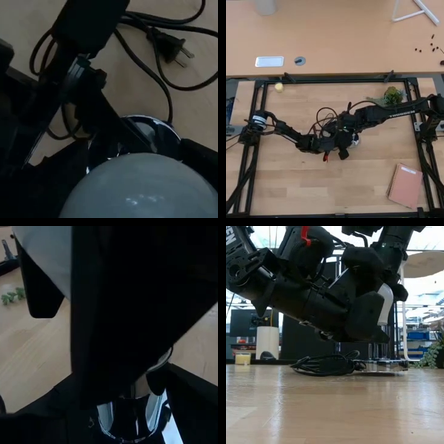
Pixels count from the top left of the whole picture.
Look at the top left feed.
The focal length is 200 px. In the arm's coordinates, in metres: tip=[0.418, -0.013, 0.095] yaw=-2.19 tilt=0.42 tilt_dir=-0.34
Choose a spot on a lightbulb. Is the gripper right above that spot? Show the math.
Lightbulb: at (146, 188)
Spot straight below the gripper: (135, 143)
Error right in the picture: about 0.005 m
Error up in the picture: about -0.007 m
Picture right, in the arm's axes = (cos(yaw), sin(yaw)) = (cos(-2.19), sin(-2.19)) = (-0.580, -0.814)
Picture up, in the arm's axes = (-sin(yaw), cos(yaw)) = (0.814, -0.580)
Move = error right * picture right + error up * picture up = 0.005 * (-0.580, -0.814) + (-0.007) * (0.814, -0.580) = (-0.009, 0.000) m
Target = tip + move = (0.418, -0.013) + (-0.009, 0.000) = (0.409, -0.013) m
Length of the move = sqrt((-0.009)^2 + 0.000^2) = 0.009 m
Lined up (within 0.02 m)? 0.009 < 0.02, so yes
